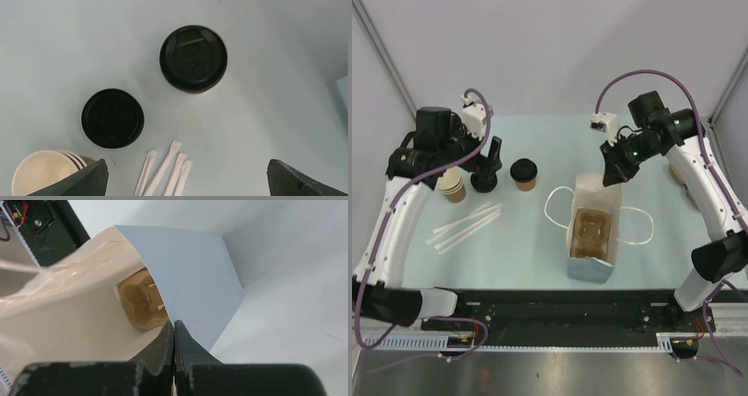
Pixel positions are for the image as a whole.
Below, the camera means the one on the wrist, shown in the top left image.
estimated width of the coffee at pixel (193, 58): 0.09 meters
the loose lid at pixel (112, 117) aperture needed: 0.09 meters
Distance (the loose lid at pixel (112, 117), the coffee at pixel (193, 58)): 0.16 meters
